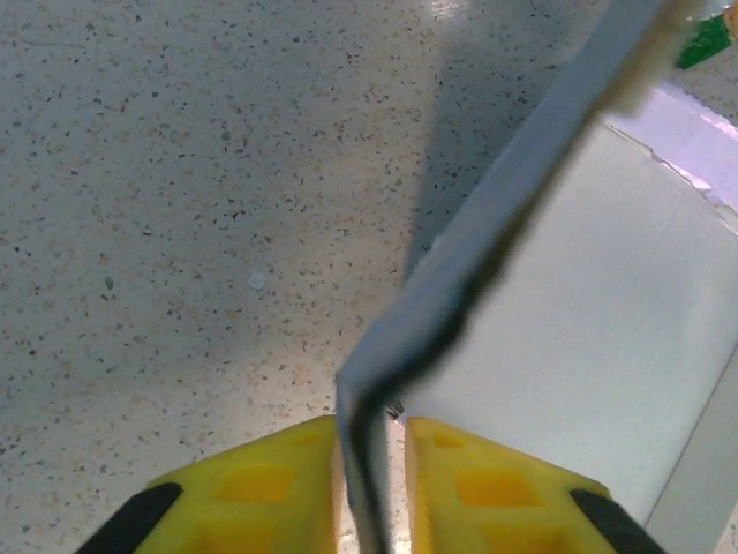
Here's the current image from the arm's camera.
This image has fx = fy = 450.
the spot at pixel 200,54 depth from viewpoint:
21.9 centimeters.
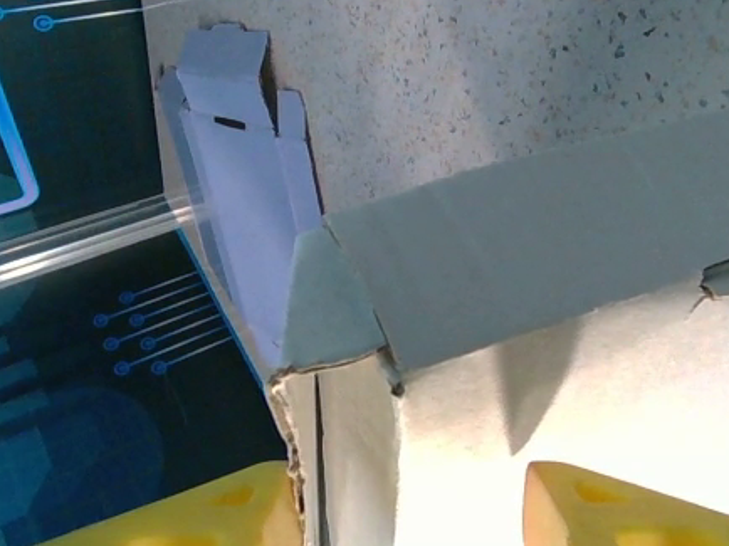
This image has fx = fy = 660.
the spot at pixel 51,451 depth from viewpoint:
75.9 centimeters.
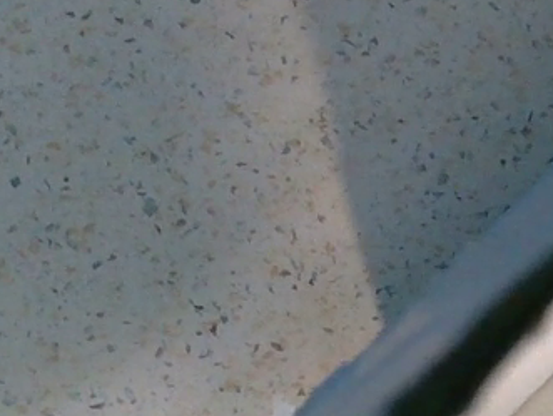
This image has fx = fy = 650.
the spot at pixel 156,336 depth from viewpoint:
18.9 centimeters.
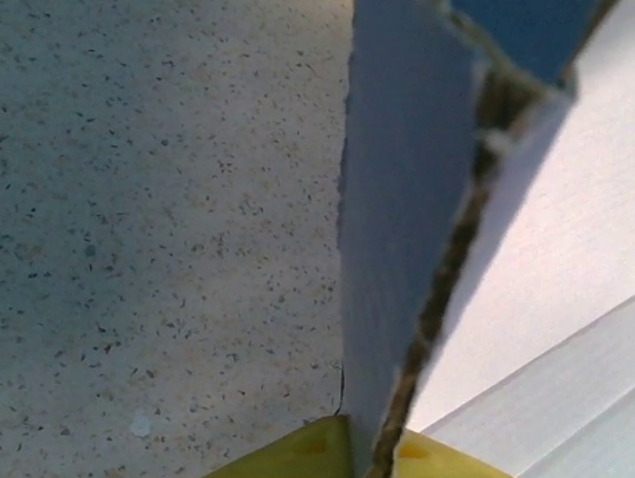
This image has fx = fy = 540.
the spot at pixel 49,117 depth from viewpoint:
23.1 centimeters.
